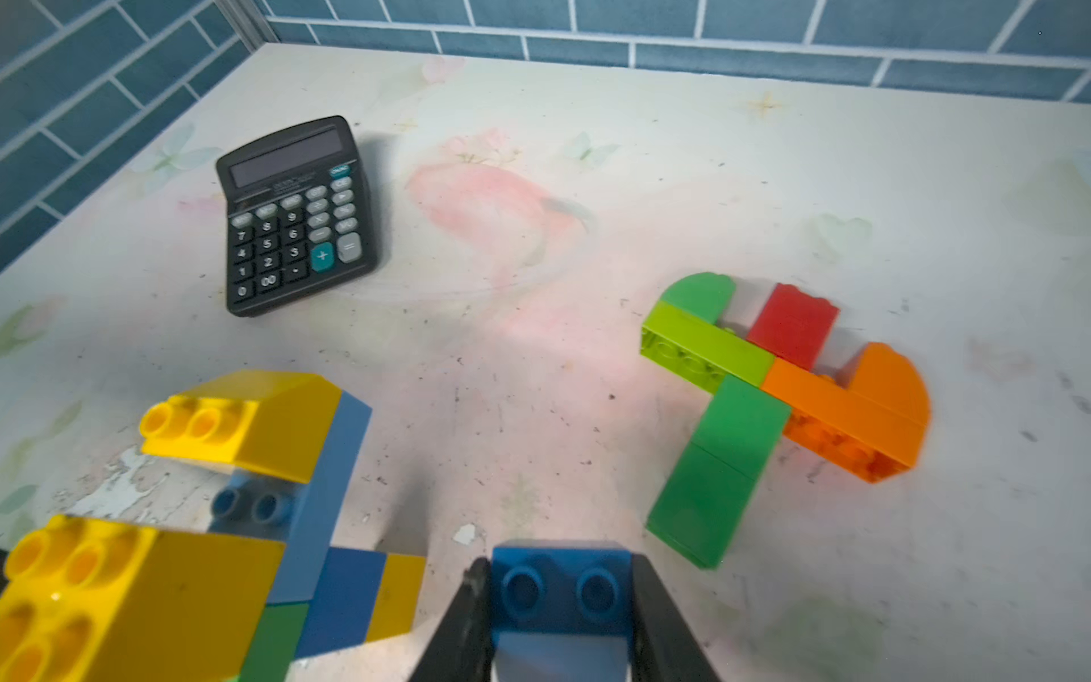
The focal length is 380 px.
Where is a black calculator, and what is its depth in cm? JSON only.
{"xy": [301, 228], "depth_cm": 31.3}
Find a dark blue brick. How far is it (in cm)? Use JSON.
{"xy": [104, 109], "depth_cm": 46.7}
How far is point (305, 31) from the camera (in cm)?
55.3
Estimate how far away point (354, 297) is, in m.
0.300
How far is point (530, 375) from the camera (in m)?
0.245
